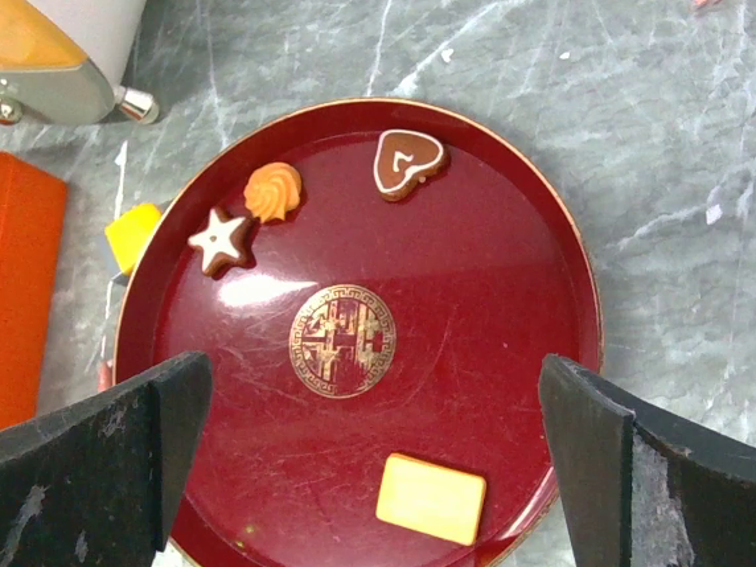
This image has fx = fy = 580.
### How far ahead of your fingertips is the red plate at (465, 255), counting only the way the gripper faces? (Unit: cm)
Around 15.7 cm to go.

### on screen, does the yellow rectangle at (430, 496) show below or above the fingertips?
In the image, the yellow rectangle at (430, 496) is below the fingertips.

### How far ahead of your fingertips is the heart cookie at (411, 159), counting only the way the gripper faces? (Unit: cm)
Around 21.4 cm to go.

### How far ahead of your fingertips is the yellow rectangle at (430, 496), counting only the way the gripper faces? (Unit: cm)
Around 3.5 cm to go.

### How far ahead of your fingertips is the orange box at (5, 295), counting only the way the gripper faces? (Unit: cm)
Around 17.4 cm to go.

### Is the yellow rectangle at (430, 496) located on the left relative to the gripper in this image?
no

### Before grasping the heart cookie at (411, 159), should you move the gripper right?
yes

